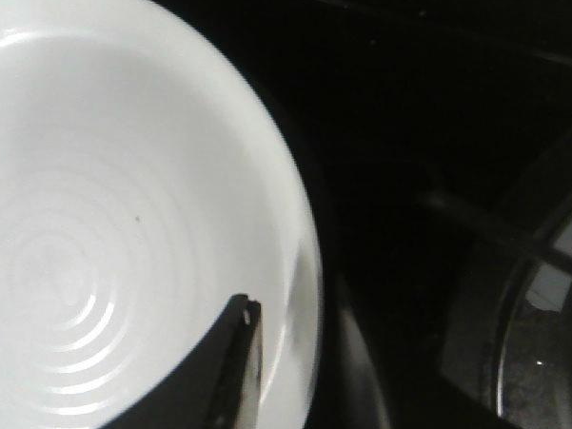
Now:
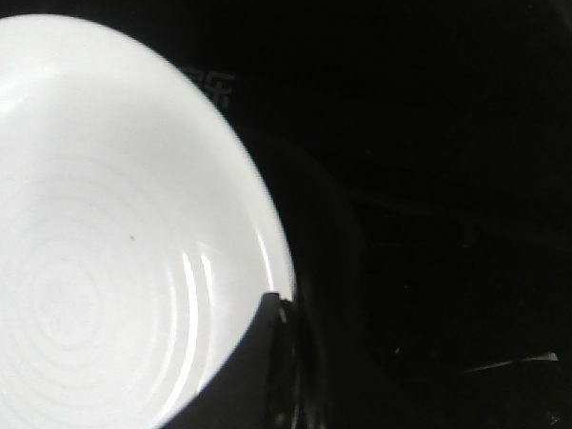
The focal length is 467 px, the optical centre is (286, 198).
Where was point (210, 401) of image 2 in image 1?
on the gripper
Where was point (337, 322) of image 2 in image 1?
on the gripper
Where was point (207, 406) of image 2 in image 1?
on the gripper
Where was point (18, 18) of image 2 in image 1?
out of view
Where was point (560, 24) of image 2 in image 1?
out of view
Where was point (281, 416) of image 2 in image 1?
on the gripper
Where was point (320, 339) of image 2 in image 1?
on the gripper
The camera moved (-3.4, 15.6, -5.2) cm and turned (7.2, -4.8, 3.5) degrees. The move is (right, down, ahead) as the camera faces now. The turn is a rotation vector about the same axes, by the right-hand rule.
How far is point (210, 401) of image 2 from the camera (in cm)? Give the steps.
Same point in image 1: it moves with the camera, so can't triangulate
Depth by eye ≈ 7.1 cm
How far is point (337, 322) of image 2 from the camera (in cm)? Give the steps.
Same point in image 1: it moves with the camera, so can't triangulate
Depth by eye ≈ 9.7 cm
